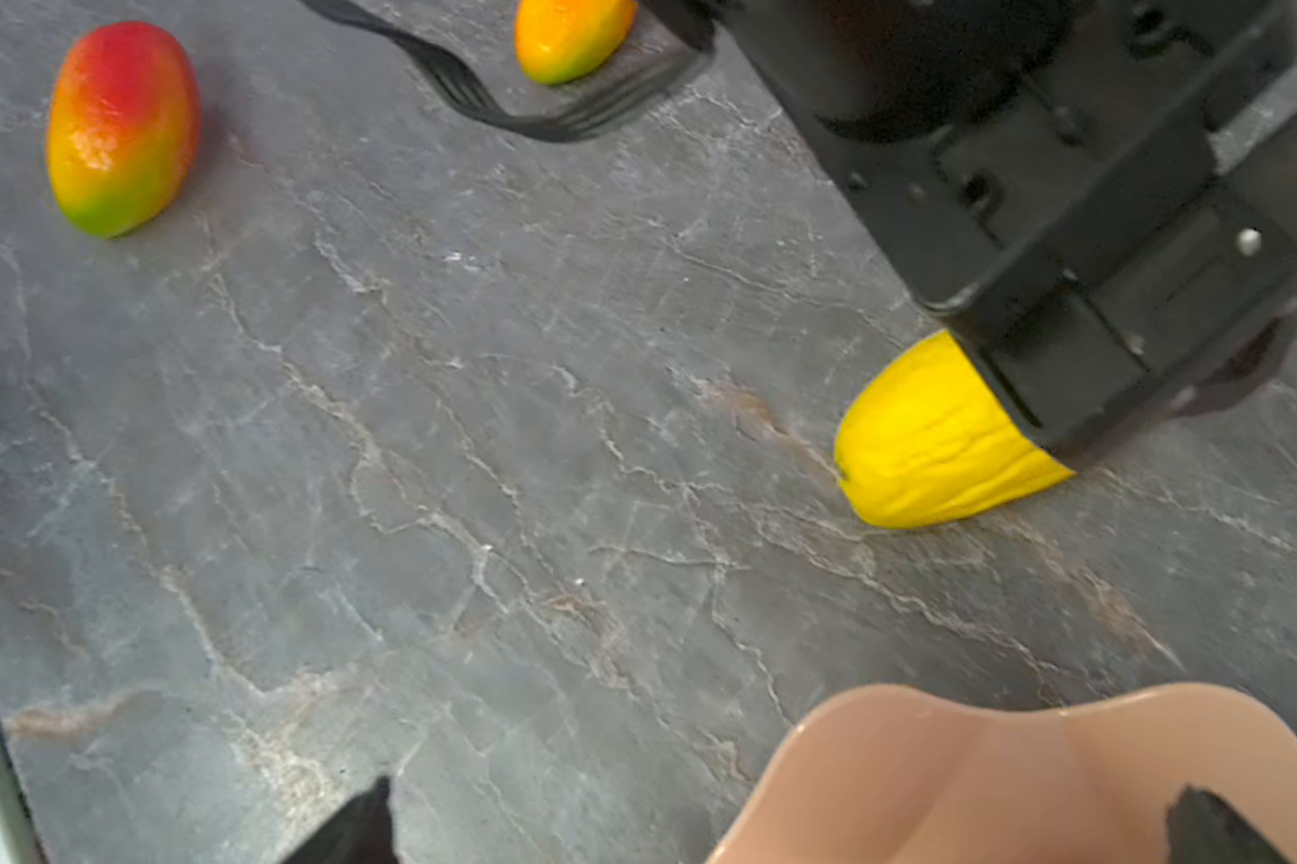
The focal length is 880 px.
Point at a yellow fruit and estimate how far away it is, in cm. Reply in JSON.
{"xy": [940, 443], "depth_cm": 26.5}
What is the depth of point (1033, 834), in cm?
23.0
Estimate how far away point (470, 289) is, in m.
0.343
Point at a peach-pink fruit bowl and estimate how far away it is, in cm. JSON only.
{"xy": [884, 810], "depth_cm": 22.4}
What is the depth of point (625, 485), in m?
0.308
